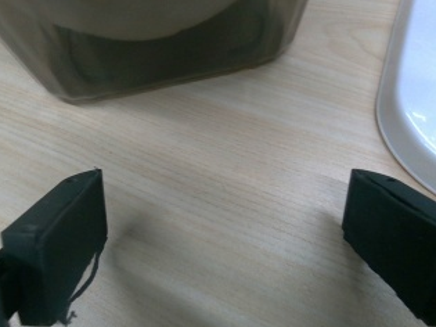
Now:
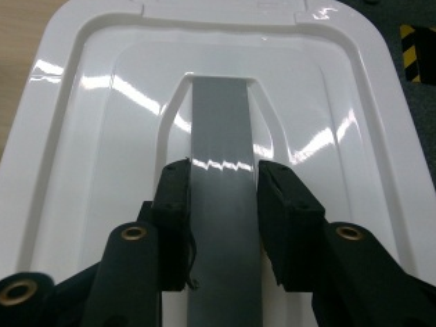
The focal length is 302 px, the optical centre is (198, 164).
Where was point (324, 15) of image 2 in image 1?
out of view
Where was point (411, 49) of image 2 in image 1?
out of view
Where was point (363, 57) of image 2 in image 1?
out of view
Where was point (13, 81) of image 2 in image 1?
out of view
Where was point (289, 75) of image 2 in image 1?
out of view
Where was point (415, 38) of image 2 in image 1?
out of view
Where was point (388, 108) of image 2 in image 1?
out of view
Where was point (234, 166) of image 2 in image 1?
out of view
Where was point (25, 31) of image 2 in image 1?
out of view
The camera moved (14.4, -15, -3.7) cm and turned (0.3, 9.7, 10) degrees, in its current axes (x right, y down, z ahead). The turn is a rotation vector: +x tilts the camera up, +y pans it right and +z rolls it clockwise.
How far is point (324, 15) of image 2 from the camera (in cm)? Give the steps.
Same point in image 1: out of view, so can't triangulate
Depth ~ 16.5 cm
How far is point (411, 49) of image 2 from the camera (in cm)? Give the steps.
Same point in image 1: out of view, so can't triangulate
Depth ~ 125.5 cm
